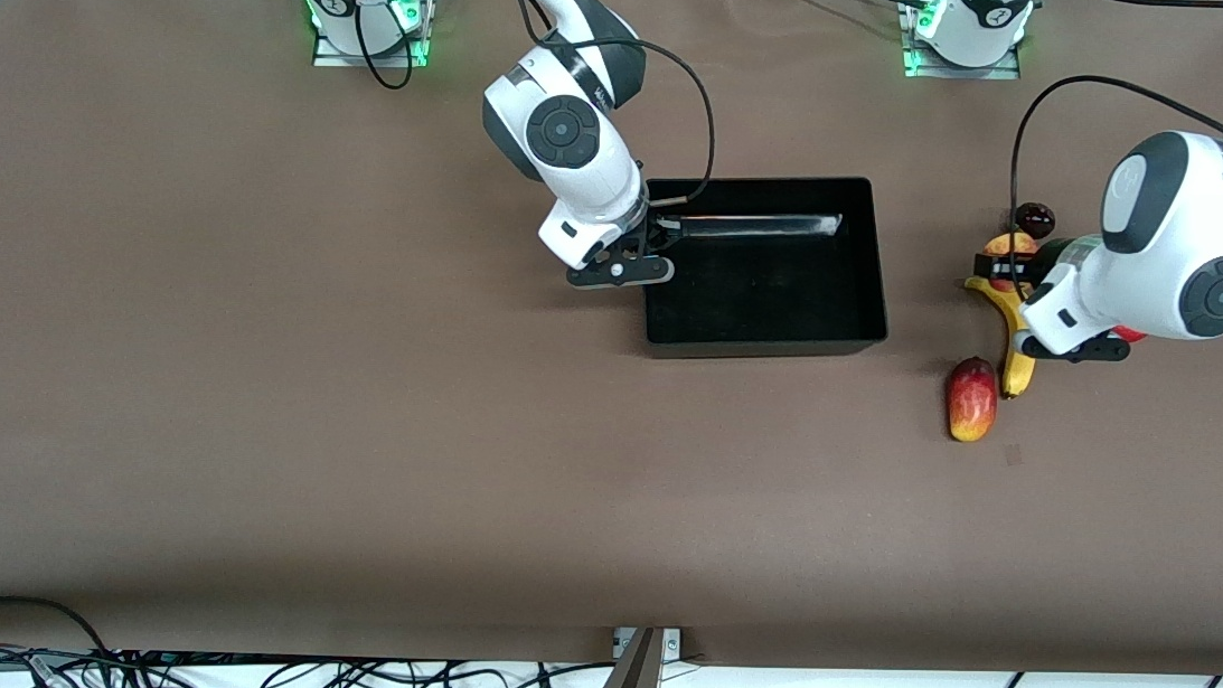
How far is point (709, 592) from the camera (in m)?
0.988
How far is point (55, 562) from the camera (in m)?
0.996
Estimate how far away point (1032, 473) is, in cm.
104.1
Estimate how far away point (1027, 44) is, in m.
1.265
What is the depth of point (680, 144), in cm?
120.9
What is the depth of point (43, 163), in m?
1.199
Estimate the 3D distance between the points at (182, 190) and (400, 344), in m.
0.461
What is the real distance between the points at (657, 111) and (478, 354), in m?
0.497
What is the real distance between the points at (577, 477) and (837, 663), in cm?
42.5
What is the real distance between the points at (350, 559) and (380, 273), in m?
0.423
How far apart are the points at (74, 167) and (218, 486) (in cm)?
60.9
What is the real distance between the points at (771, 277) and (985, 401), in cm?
34.3
